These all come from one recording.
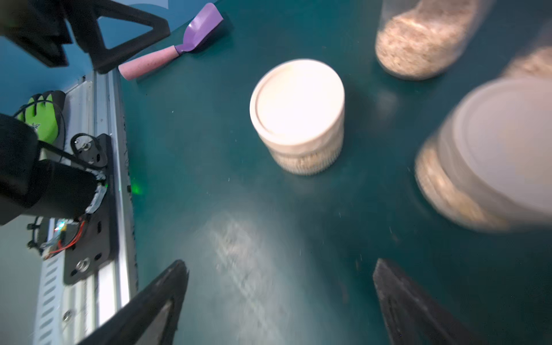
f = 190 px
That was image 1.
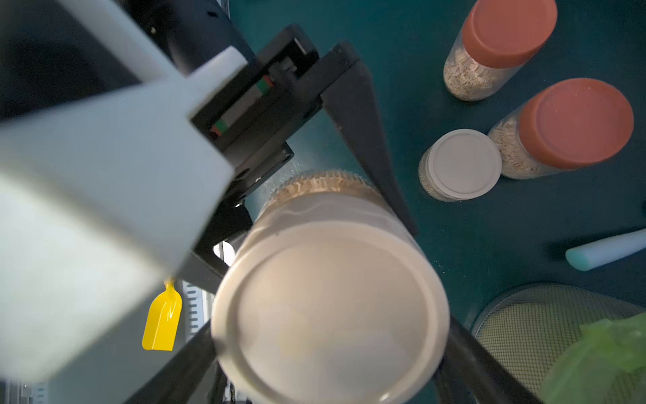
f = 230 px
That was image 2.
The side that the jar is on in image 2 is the right.
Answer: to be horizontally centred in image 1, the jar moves left.
